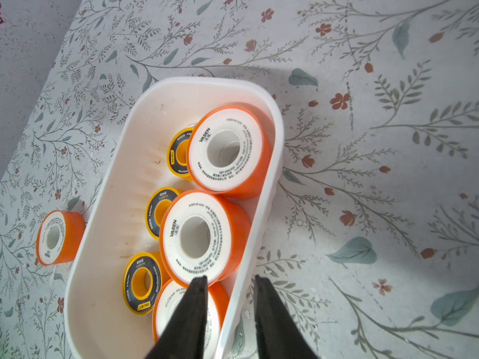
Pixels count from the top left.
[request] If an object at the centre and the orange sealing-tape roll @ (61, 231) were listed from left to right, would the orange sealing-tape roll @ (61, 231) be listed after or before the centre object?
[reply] before
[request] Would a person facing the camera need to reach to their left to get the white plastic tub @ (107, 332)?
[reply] no
